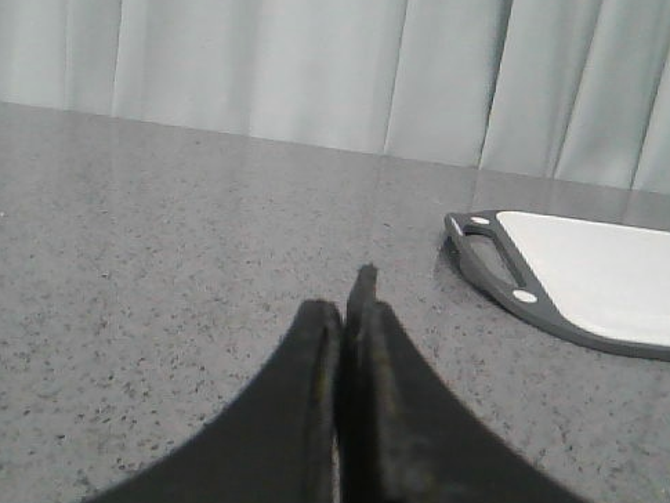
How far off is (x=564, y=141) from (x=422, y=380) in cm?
75.7

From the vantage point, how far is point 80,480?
251mm

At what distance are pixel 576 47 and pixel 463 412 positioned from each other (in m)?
0.75

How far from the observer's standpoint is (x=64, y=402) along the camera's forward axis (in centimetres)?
28.9

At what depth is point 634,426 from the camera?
32.7 centimetres

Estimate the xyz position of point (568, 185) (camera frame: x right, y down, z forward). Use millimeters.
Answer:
(269, -76, 773)

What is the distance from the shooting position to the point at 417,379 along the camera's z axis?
9.0 cm

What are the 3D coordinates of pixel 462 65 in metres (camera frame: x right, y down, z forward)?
(0.144, -0.210, 0.749)

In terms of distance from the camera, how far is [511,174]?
78.5cm

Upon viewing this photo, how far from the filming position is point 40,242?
0.43m

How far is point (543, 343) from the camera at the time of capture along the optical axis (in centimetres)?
39.4

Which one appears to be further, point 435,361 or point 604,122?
point 604,122

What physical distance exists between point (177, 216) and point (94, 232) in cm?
6.8

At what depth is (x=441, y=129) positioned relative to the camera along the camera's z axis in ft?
2.55

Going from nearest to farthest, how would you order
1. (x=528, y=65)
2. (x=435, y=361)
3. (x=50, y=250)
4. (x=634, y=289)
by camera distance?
(x=435, y=361) → (x=50, y=250) → (x=634, y=289) → (x=528, y=65)

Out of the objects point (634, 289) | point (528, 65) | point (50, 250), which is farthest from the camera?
point (528, 65)

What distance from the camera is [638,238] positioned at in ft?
1.94

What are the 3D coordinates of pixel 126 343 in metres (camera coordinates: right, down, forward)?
(-0.101, 0.044, 0.337)

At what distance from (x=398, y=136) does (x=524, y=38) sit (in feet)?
0.58

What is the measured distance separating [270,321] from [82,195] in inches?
9.09

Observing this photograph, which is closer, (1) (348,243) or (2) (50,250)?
(2) (50,250)

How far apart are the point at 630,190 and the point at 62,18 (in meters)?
0.67

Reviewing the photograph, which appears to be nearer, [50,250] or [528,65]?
[50,250]
